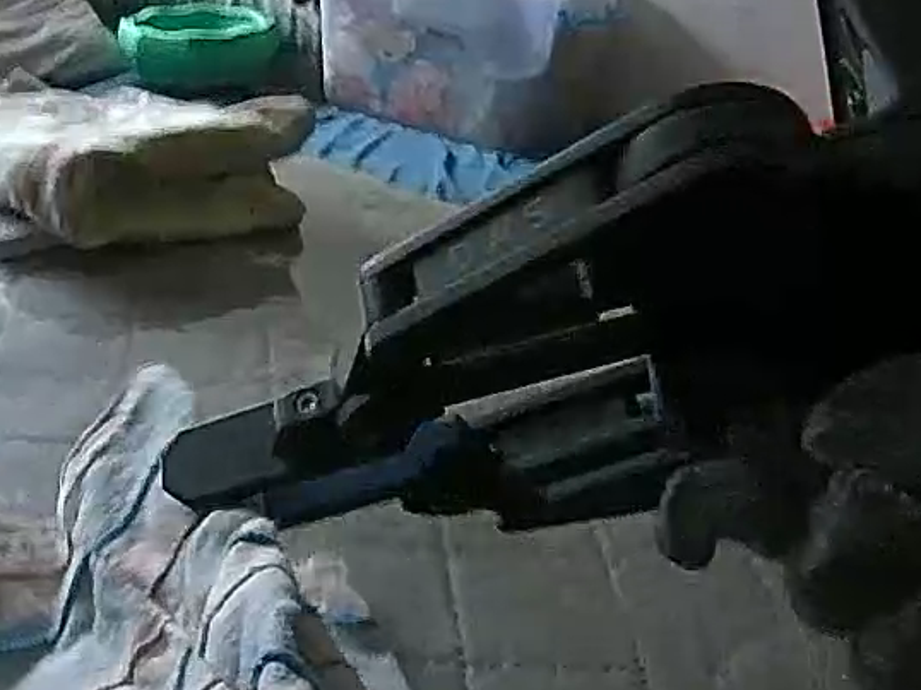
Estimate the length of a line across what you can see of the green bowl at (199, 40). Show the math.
Physical span ≈ 26.9 cm
Opposite edges: (122, 51), (283, 51)
Apparent span = 283 − 122 = 161 px
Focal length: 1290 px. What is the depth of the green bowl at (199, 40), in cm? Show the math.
Distance from the camera = focal length × physical span ÷ apparent span = 1290 × 26.9 ÷ 161 = 215.5 cm
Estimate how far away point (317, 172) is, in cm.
73.8
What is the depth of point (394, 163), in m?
1.784
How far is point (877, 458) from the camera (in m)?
0.196
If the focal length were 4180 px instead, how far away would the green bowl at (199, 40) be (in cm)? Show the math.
Distance from the camera = focal length × physical span ÷ apparent span = 4180 × 26.9 ÷ 161 = 698.4 cm
